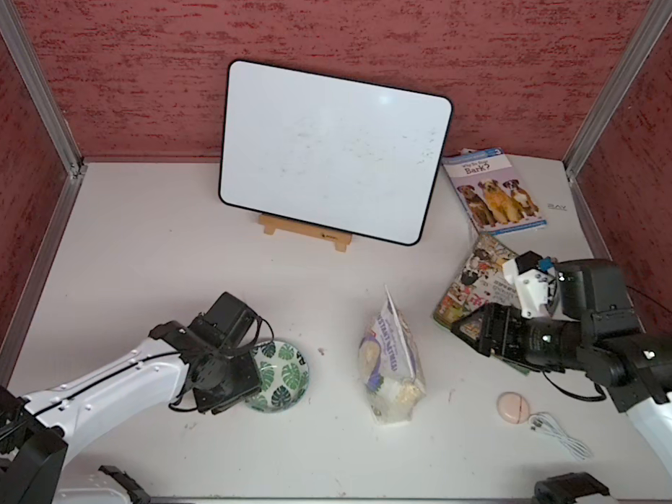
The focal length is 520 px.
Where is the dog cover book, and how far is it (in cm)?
(497, 201), 113.1 cm
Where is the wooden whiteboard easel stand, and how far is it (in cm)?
(342, 242), 105.1 cm
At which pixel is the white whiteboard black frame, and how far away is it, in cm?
(355, 161), 97.5 cm
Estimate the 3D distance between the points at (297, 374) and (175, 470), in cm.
23.7
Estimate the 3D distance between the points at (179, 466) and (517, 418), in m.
0.546
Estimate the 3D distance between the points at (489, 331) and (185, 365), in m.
0.373
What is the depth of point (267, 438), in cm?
83.9
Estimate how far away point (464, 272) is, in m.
1.019
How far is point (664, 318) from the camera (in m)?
0.967
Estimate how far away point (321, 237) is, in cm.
103.7
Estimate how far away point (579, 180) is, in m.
1.273
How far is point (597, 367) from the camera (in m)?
0.525
